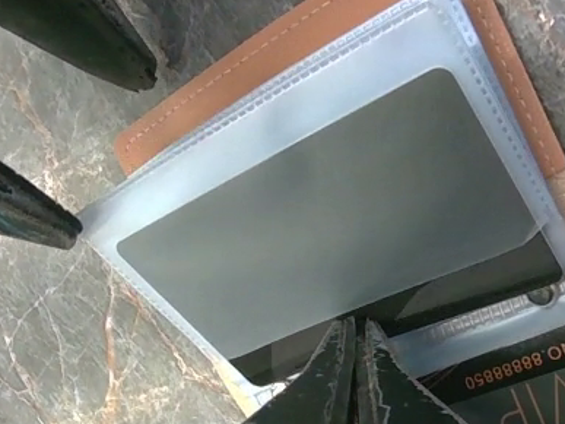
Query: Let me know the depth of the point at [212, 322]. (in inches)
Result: 6.3 in
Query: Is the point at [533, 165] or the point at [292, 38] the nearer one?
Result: The point at [533, 165]
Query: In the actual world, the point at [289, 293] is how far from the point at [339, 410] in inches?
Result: 2.4 in
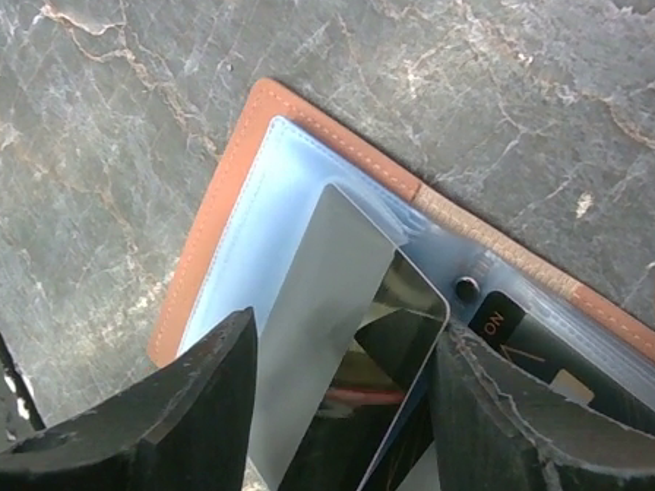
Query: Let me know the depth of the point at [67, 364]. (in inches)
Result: 9.7 in
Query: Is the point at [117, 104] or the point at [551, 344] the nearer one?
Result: The point at [551, 344]
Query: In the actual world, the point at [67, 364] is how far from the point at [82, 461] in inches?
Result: 7.8 in
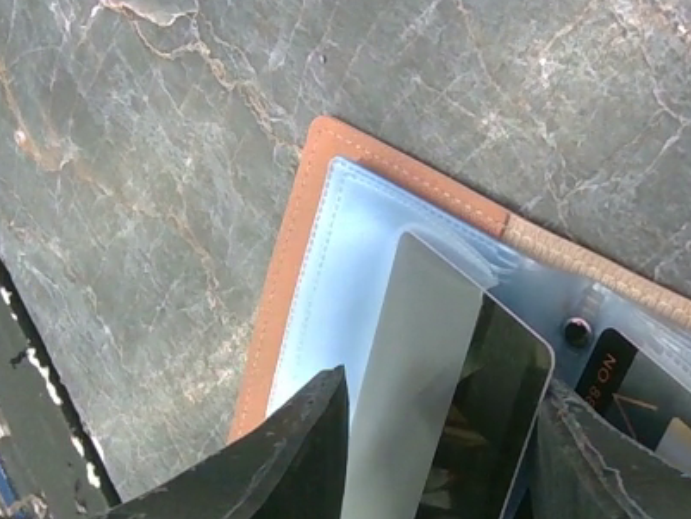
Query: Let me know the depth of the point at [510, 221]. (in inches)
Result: 6.1 in
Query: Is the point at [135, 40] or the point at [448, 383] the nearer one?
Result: The point at [448, 383]
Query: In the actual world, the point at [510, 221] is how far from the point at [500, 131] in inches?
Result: 0.7 in
